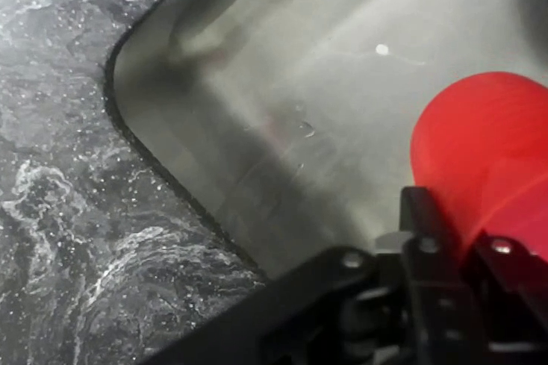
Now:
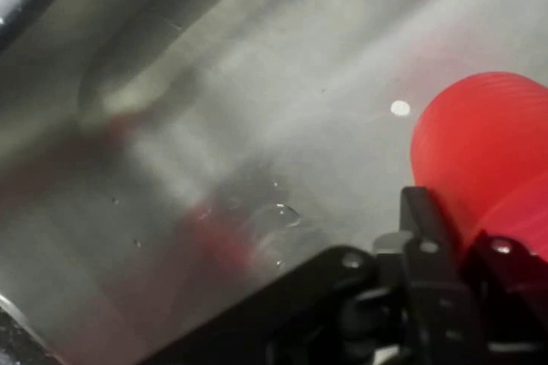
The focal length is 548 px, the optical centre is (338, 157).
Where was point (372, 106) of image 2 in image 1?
[363, 48]
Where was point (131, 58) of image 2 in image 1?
[203, 16]
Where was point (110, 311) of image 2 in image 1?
[201, 174]
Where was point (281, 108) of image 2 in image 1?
[301, 51]
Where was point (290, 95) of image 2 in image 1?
[307, 41]
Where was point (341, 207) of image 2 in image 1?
[343, 121]
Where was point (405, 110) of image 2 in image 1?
[384, 51]
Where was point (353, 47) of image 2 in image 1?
[350, 8]
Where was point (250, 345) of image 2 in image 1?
on the gripper
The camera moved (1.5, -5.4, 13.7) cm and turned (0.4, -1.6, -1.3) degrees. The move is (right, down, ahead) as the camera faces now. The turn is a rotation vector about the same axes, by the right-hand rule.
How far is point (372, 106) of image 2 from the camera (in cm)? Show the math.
In image 1: (363, 48)
Lens distortion: small
Without the rotation = (363, 48) rotated by (-0.4, 1.6, 1.3) degrees = (381, 53)
Parallax in y = 53 - 106 = -53 px
Pixels from centre = 53 - 157 = -104 px
Depth = (focal length * move down - pixels from centre * move ahead) / parallax = (548 * (-5.4) - (-104) * 13.7) / (-53) = (-2959.2 - (-1424.8)) / (-53) = -1534.4 / (-53) = 29.0 cm
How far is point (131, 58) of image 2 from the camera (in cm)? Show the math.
In image 1: (203, 16)
Lens distortion: small
Without the rotation = (203, 16) rotated by (-0.4, 1.6, 1.3) degrees = (223, 18)
Parallax in x = 223 - 131 = 92 px
Pixels from centre = 223 - 338 = -115 px
Depth = (focal length * move right - pixels from centre * move ahead) / parallax = (548 * 1.5 - (-115) * 13.7) / 92 = (822 - (-1575.5)) / 92 = 2397.5 / 92 = 26.1 cm
